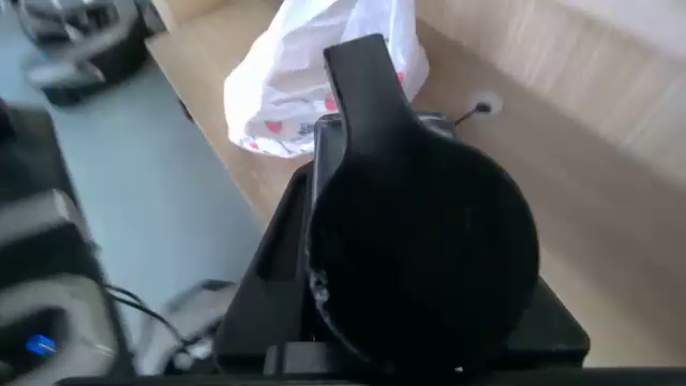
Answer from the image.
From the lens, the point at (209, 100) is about 24.4 inches away.
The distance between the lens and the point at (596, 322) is 15.5 inches.
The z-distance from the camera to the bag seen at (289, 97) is 23.9 inches.
